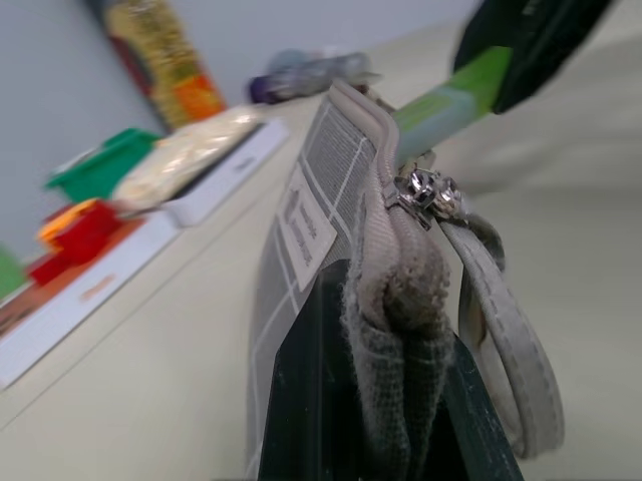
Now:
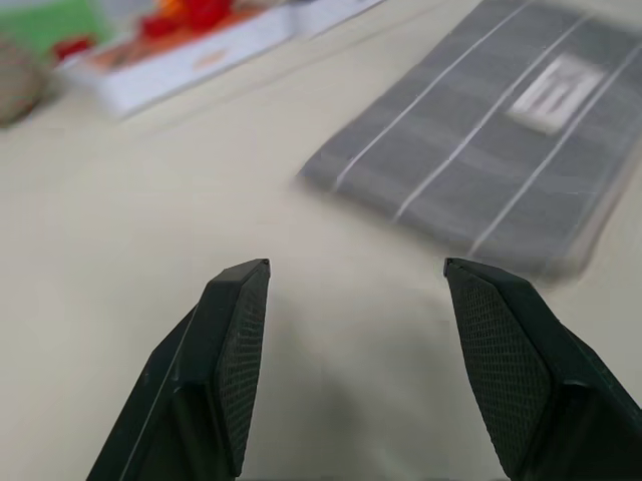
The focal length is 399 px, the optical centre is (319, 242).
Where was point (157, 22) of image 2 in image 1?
[42, 267]
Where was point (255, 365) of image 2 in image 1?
on the gripper
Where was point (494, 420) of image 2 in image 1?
on the gripper
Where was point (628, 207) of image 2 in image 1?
hidden
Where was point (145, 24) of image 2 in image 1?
[32, 273]
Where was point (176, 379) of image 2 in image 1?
on the gripper
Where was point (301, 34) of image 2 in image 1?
[190, 224]
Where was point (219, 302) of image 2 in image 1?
on the gripper
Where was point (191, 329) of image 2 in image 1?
on the gripper
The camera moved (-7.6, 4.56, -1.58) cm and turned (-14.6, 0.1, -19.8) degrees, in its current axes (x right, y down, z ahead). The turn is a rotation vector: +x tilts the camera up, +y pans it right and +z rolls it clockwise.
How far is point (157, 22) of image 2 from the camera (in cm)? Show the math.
Match in image 1: (42, 267)
Lens distortion: small
Without the rotation = (42, 267) rotated by (14.6, -0.1, 19.8) degrees = (54, 65)
Disparity in x = 54 − 157 = -103 px
Pixels from centre = 54 − 319 = -265 px
Depth = (focal length × move right − pixels from centre × move ahead) ÷ disparity = (399 × (-7.6) − (-265) × (-1.58)) ÷ (-103) = (-3032.4 − 418.7) ÷ (-103) = -3451.1 ÷ (-103) = 33.5 cm
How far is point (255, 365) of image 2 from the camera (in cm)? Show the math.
Match in image 1: it moves with the camera, so can't triangulate
Depth ≈ 8.2 cm
